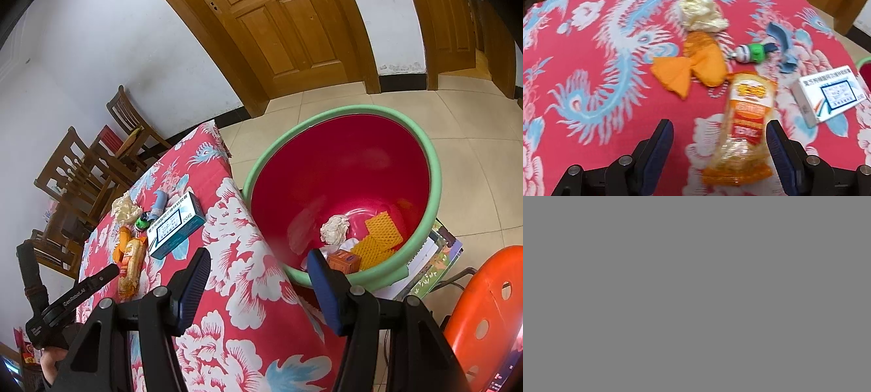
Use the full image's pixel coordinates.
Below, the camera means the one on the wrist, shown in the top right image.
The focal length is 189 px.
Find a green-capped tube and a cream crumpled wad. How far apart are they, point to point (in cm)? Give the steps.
Green-capped tube: pixel (753, 53), depth ≈ 18.9 cm
Cream crumpled wad: pixel (701, 12), depth ≈ 18.3 cm
Gap in the image plane ≈ 6.7 cm
Depth gap = 18.9 - 18.3 = 0.6 cm
Straight-line distance = √(gap in the image plane² + depth gap²) = √(6.7² + 0.6²) = 6.7 cm
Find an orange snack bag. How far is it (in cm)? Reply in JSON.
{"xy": [744, 128], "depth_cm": 13.8}
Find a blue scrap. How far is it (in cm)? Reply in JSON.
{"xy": [782, 45], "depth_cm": 22.5}
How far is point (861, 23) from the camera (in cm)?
108.1
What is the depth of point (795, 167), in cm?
7.1
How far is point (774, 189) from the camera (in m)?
0.130
